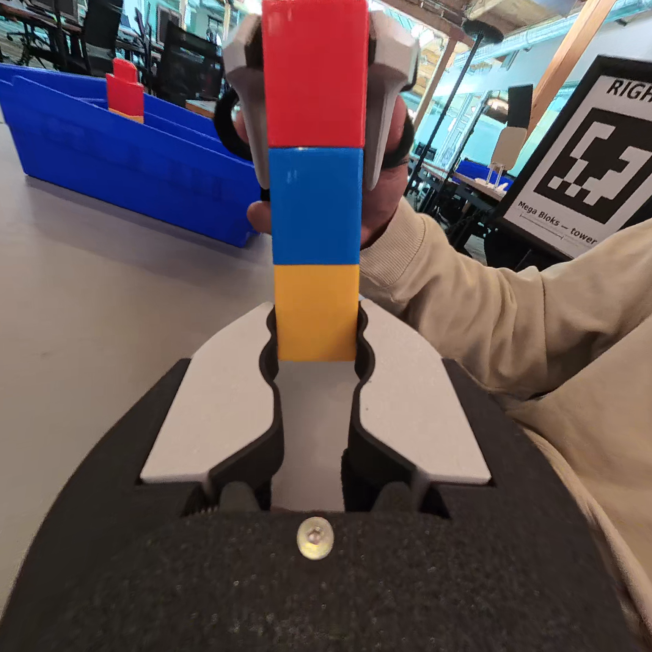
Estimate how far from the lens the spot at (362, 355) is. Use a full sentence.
Measured from the camera, the spot at (362, 355) is 0.103m away.
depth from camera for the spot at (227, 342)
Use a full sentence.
From the viewpoint of this photo, the spot at (227, 342) is 0.098m away.
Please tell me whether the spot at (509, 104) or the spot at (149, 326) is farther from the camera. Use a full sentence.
Ranking the spot at (509, 104) and the spot at (149, 326) by depth, the farther comes out as the spot at (509, 104).
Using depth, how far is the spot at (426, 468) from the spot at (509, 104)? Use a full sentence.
Measured point to point, the spot at (426, 468) and the spot at (509, 104) are 2.751m apart.
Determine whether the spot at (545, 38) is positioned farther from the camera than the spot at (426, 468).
yes
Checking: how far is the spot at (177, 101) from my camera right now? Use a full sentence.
The distance between the camera and the spot at (177, 101) comes out to 2.245m.
